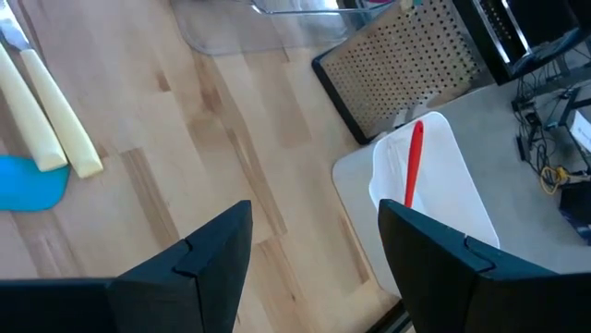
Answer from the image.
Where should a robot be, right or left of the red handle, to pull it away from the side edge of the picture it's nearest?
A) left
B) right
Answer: A
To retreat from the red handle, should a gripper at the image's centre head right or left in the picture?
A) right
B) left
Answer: B
